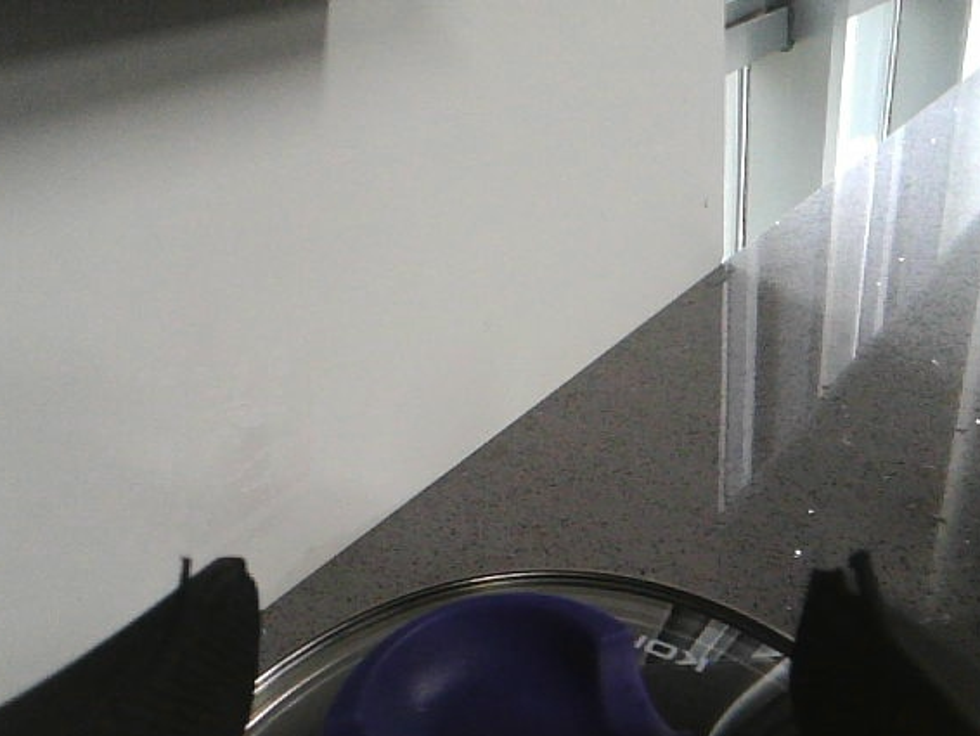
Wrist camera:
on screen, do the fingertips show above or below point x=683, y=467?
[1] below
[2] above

[1] below

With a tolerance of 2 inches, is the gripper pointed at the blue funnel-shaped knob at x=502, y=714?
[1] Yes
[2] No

[1] Yes

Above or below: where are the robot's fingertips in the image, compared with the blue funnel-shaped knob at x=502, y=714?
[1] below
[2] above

[2] above

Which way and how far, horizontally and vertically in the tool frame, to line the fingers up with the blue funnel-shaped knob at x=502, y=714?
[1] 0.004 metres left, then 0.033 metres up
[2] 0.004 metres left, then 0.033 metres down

[2] 0.004 metres left, then 0.033 metres down

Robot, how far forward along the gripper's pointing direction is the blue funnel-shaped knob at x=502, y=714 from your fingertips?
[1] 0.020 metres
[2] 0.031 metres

[1] 0.020 metres

